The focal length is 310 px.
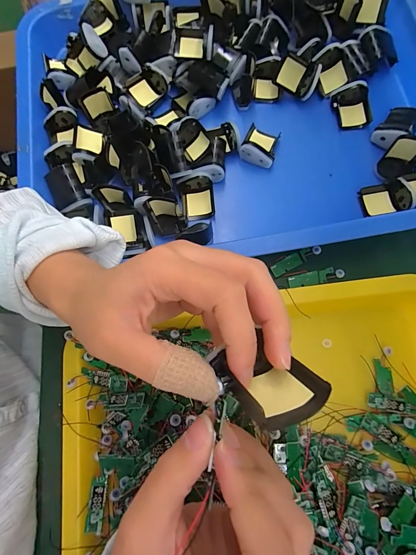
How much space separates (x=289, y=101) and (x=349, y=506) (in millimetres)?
383

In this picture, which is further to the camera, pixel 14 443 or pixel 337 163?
pixel 337 163

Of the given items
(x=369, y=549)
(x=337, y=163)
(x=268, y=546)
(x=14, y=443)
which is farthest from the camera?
(x=337, y=163)

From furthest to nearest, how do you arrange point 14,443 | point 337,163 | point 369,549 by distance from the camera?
1. point 337,163
2. point 14,443
3. point 369,549

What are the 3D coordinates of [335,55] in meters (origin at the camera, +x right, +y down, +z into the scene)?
(0.138, -0.239, 0.330)

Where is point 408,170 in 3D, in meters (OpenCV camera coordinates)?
(0.199, -0.105, 0.303)

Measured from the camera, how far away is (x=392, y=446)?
24.8cm

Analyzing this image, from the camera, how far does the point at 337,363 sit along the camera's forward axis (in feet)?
0.896

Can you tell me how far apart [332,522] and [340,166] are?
0.316 metres

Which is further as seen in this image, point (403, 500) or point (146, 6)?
point (146, 6)

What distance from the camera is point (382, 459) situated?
0.818 ft

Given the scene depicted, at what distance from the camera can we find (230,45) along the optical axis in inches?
13.66

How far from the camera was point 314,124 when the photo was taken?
13.36 inches

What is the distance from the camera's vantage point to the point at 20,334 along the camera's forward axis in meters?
0.338

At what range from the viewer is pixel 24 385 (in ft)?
0.954

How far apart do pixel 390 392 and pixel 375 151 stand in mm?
239

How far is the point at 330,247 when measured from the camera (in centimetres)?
30.2

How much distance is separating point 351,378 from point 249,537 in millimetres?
202

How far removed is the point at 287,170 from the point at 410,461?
0.287 metres

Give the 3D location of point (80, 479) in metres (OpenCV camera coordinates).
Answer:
(-0.099, 0.156, 0.237)

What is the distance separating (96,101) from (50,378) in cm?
28.1

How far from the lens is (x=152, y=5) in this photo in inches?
13.75

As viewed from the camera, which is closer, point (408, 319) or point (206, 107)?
point (408, 319)
